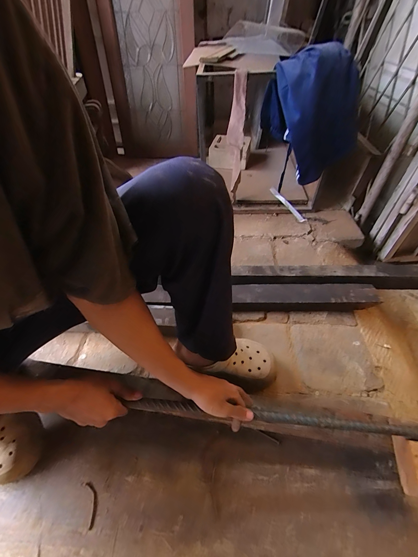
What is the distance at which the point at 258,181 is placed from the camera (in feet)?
4.165

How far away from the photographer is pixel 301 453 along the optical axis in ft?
1.737

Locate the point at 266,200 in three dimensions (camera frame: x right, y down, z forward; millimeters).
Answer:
(275, -373, 1171)

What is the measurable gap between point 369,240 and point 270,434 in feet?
3.127

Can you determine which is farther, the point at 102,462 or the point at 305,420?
the point at 102,462

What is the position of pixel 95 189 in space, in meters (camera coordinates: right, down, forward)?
(-0.096, -0.075, 0.208)

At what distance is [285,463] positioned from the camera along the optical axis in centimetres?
51.8

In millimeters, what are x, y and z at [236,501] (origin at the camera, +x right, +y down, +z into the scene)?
(54, 436, 481)

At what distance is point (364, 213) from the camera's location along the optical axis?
42.35 inches

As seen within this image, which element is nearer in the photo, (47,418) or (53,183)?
(53,183)

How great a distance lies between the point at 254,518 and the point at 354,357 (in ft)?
1.476

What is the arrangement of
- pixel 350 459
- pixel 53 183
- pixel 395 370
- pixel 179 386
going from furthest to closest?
1. pixel 395 370
2. pixel 350 459
3. pixel 179 386
4. pixel 53 183

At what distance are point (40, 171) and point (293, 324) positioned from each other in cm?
72.3

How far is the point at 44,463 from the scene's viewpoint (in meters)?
0.525

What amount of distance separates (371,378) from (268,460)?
346 millimetres

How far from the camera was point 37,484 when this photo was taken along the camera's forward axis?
502mm

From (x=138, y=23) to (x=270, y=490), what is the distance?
196.7 centimetres

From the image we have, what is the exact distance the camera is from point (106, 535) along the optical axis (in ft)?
1.485

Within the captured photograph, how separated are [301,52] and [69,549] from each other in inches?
49.96

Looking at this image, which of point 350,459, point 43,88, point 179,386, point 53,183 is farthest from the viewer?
point 350,459

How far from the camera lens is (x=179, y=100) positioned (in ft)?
4.742

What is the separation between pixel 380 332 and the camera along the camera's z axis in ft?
2.506

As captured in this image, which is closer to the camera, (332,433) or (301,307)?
(332,433)
